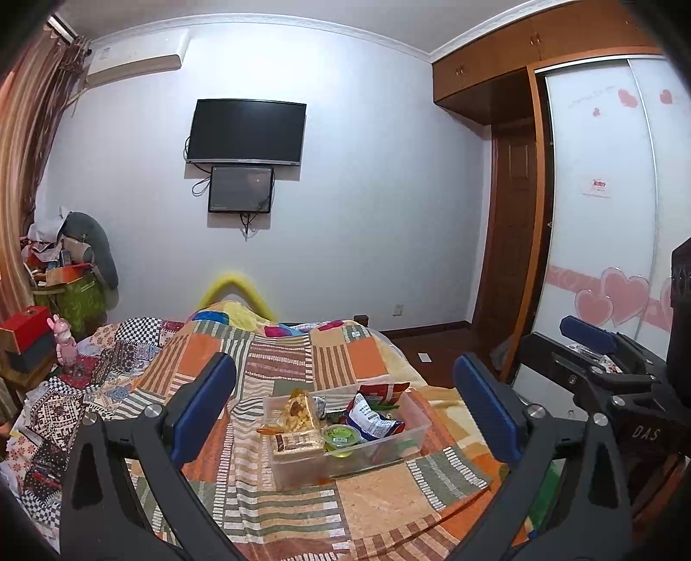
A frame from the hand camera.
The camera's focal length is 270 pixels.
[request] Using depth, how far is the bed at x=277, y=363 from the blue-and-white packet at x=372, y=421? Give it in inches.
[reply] Roughly 18.0 inches in a straight line.
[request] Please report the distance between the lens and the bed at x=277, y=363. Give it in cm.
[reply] Depth: 74.5 centimeters.
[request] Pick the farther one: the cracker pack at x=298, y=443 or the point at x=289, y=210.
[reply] The point at x=289, y=210 is the more distant one.
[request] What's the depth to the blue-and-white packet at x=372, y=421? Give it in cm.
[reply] Around 36.1 centimeters.
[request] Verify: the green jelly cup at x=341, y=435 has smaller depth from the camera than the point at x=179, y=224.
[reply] yes
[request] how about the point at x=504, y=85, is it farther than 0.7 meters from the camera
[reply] yes
